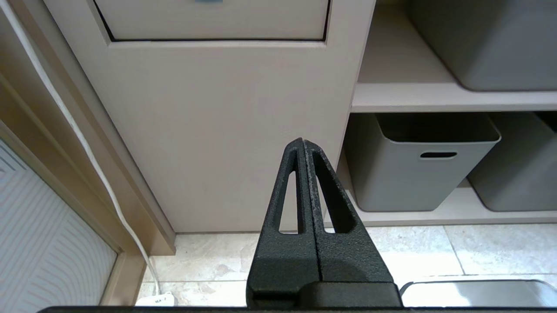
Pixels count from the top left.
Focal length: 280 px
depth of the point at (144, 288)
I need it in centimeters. Approximately 73.8 cm.
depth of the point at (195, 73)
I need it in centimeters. Approximately 41.9 cm.
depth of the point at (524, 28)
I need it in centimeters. Approximately 41.9 cm.
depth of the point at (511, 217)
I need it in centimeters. Approximately 80.3 cm.
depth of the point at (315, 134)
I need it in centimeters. Approximately 52.2 cm.
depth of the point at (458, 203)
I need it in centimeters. Approximately 83.9 cm.
